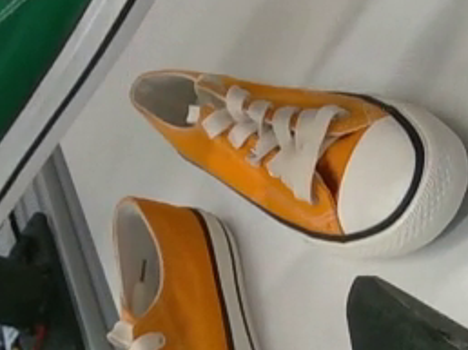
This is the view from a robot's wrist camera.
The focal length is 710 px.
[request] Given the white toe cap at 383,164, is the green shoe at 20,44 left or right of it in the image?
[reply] left
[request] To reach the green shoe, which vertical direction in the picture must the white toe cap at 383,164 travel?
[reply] up
